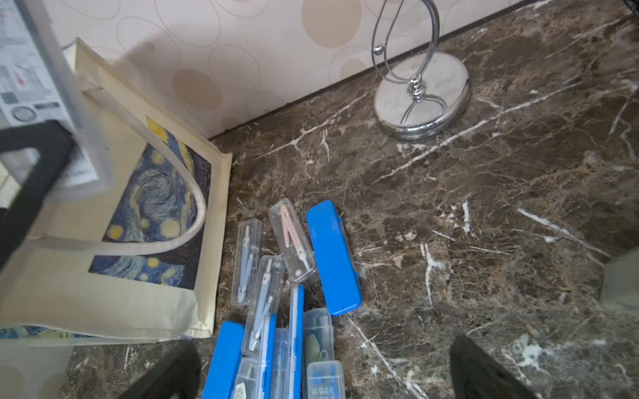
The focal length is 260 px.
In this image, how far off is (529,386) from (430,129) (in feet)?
0.979

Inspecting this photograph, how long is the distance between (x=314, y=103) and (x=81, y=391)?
746 millimetres

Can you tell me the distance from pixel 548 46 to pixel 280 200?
1.482 ft

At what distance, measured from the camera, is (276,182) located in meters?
0.501

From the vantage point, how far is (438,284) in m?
0.303

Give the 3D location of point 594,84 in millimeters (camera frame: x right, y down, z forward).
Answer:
(333, -129, 308)

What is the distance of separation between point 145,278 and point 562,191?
0.527 meters

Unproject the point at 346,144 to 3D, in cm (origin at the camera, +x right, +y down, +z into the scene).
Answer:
(4.8, -9.0, 45.4)

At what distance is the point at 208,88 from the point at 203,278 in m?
0.392

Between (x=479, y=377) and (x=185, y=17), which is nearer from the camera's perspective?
(x=479, y=377)

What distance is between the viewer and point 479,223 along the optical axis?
309 mm

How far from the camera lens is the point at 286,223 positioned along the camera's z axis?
43.5 cm

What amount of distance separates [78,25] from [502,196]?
731 millimetres

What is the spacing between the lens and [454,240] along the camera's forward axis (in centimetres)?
31.4

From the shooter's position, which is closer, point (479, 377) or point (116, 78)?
point (479, 377)

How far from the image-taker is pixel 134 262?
13.68 inches

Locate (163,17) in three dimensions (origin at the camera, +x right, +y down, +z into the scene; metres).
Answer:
(-0.272, -0.298, 0.461)

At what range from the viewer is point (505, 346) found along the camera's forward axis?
25.5 cm

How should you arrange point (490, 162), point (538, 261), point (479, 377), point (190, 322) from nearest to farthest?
point (479, 377)
point (538, 261)
point (490, 162)
point (190, 322)

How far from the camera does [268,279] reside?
1.345 feet

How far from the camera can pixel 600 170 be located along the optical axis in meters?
0.273

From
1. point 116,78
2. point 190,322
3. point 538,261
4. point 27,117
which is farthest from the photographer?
point 190,322
